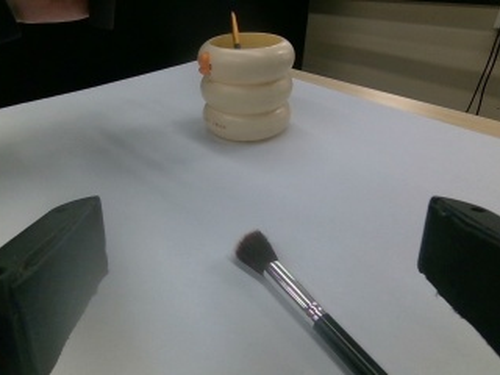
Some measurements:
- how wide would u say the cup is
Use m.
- 0.097m, roughly.
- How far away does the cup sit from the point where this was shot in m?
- It's about 0.335m away.
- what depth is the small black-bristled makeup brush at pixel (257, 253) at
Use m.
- Its depth is about 0.223m.
